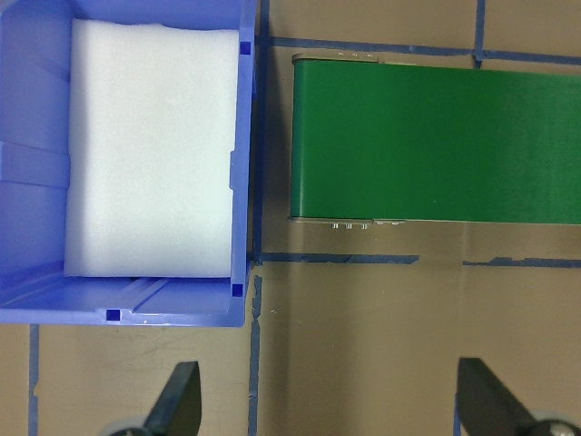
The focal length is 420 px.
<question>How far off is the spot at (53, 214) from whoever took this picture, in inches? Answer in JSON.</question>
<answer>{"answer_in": 15.8}</answer>
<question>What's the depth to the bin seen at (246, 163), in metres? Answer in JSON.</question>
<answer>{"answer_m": 0.331}</answer>
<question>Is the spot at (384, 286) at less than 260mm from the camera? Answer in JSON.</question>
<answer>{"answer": false}</answer>
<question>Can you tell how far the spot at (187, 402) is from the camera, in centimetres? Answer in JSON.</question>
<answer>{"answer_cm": 12.4}</answer>
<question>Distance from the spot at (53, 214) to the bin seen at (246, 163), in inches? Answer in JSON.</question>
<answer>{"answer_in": 8.3}</answer>
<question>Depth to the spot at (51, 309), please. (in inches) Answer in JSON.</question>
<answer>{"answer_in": 13.0}</answer>
